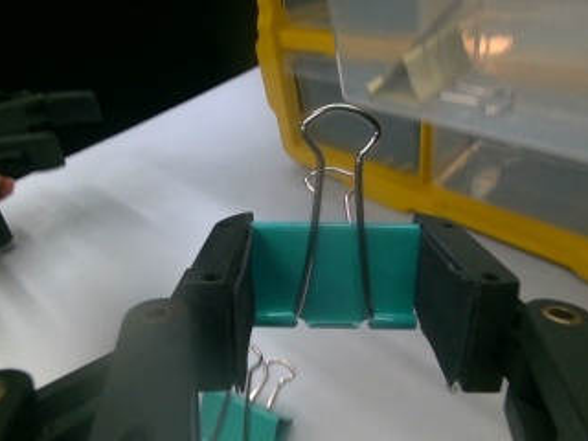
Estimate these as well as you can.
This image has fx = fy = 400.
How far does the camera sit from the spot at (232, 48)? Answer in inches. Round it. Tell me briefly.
Relative to the camera, the spot at (232, 48) sits at a depth of 42 inches.
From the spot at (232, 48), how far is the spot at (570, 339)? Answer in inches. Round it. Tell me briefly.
The distance separating the spot at (232, 48) and the spot at (570, 339) is roughly 44 inches.
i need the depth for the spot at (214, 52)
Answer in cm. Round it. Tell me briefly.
The camera sees the spot at (214, 52) at a depth of 103 centimetres.
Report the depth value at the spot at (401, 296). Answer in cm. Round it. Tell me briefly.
The distance from the camera to the spot at (401, 296) is 10 centimetres.
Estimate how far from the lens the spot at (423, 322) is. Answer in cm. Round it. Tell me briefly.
In this image, the depth of the spot at (423, 322) is roughly 9 centimetres.
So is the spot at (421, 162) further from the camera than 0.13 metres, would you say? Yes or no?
yes
